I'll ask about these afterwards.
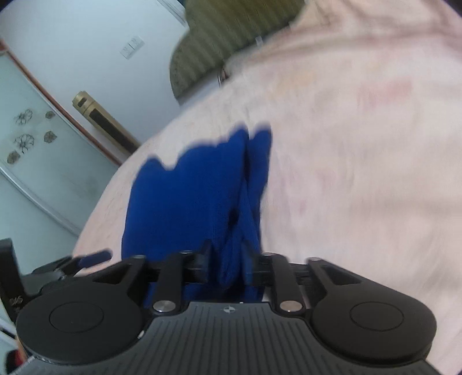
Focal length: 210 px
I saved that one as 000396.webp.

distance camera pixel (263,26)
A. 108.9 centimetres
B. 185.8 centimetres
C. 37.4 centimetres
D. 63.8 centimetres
A
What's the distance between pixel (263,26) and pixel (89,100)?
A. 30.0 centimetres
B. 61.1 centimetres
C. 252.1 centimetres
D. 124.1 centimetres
D
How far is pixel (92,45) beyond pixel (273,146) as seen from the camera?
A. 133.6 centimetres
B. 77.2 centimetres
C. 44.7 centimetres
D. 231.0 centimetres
B
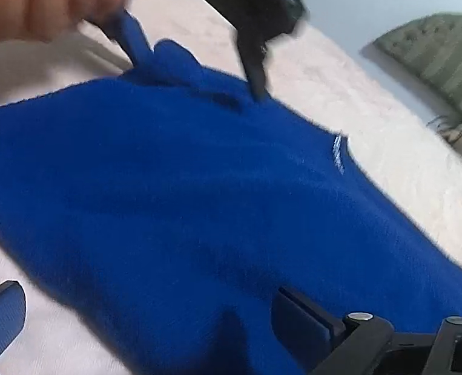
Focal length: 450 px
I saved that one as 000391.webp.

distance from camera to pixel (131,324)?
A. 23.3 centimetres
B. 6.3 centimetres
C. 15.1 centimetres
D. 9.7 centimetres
C
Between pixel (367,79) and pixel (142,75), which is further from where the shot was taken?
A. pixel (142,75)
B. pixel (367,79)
B
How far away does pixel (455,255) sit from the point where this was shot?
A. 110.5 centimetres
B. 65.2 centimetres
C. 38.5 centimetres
C
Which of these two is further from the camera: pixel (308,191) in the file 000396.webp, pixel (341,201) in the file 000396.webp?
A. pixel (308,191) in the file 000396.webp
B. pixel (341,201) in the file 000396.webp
A
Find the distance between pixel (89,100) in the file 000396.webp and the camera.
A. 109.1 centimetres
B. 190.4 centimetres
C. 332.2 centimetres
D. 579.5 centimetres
A
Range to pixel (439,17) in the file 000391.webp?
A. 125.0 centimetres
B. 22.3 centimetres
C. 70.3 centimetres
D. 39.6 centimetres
A
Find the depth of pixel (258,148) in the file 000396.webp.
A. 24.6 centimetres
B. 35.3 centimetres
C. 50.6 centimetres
A
